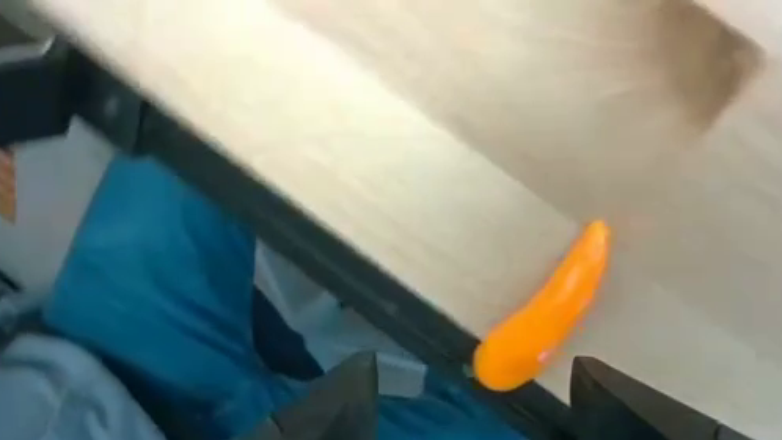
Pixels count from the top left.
How far does the lone carrot sit from the gripper fingertips? Roughly is fine. Tell me briefly.
From the fingertips, the distance to the lone carrot comes to 3 cm.

